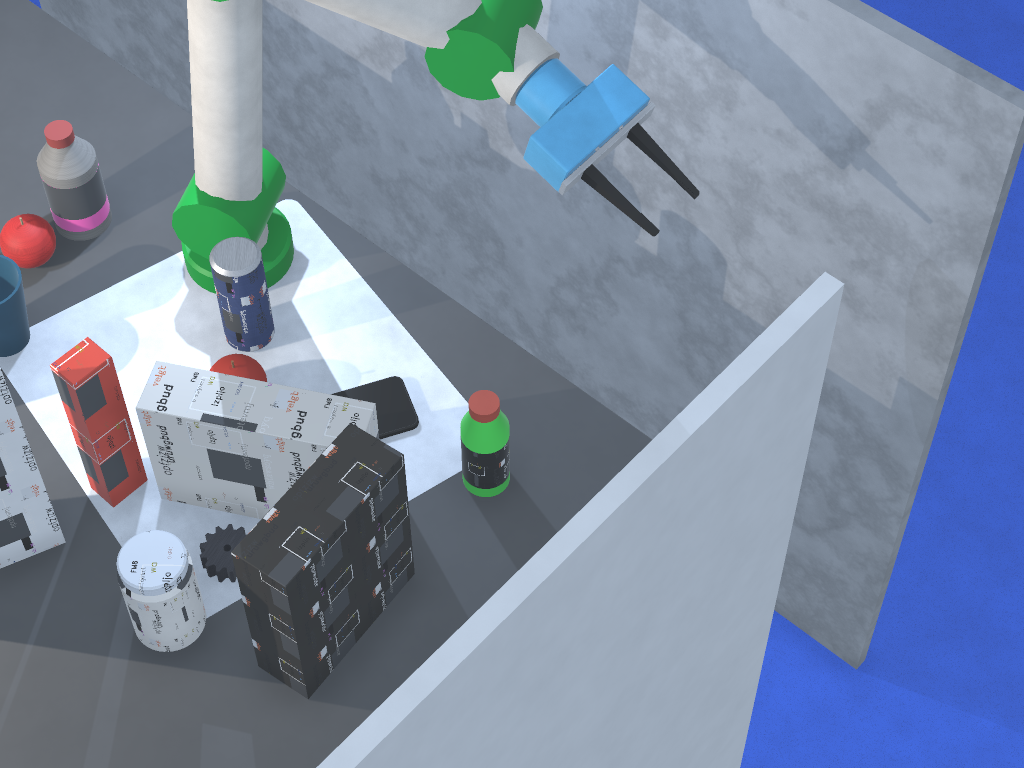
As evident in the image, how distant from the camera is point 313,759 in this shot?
1.745 metres

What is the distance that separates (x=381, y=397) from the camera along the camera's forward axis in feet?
6.485

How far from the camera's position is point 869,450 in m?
2.229

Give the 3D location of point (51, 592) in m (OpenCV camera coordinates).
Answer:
(-0.450, 0.204, 1.851)

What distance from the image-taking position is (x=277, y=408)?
178.4cm

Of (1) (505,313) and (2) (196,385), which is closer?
(2) (196,385)

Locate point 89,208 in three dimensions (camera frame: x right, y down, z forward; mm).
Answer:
(-464, -193, 2082)

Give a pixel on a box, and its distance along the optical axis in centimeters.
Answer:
[326,559], 165.7 centimeters

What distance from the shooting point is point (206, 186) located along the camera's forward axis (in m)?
1.965

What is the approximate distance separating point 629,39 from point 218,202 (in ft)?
1.566

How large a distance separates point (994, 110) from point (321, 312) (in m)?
0.742

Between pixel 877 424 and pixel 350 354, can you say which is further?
pixel 877 424

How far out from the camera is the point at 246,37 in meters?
1.787

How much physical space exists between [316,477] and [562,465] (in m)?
0.343

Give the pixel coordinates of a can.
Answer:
[242, 293]

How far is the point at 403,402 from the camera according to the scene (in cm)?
197.3

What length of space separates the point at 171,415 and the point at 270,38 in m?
0.970

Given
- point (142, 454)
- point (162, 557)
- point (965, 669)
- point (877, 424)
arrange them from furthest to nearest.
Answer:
point (965, 669), point (877, 424), point (142, 454), point (162, 557)

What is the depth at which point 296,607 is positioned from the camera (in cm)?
165.2
